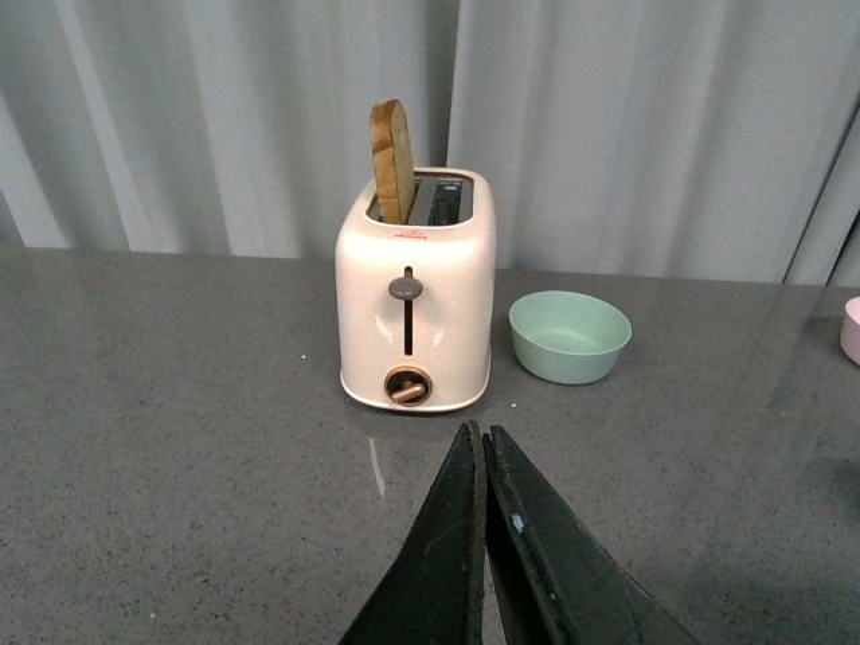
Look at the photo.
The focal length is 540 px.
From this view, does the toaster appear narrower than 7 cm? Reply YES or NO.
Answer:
NO
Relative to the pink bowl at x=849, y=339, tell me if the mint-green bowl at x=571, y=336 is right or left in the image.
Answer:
left
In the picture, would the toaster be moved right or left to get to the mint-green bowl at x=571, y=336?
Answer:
right
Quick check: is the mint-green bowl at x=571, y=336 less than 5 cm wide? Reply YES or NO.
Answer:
NO
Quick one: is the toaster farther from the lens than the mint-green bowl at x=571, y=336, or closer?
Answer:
closer
